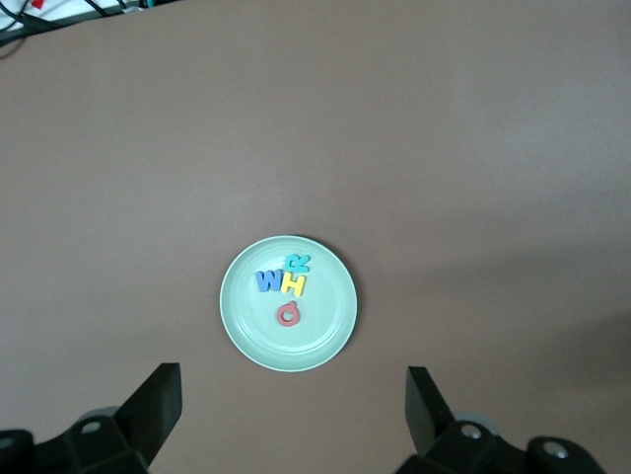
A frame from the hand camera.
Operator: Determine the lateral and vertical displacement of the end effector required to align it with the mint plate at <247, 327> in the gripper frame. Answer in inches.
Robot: Left 3.8 inches, down 4.1 inches.
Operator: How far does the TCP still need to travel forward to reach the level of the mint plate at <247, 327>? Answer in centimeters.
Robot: ~40.8 centimeters.
